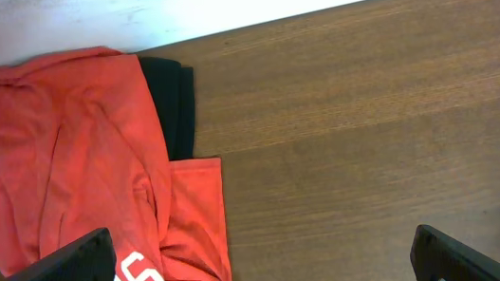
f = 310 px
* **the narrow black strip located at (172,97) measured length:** 118 mm.
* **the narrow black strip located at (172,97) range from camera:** 358 mm.
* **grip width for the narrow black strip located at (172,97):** 46 mm.
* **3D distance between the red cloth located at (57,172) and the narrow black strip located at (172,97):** 149 mm.
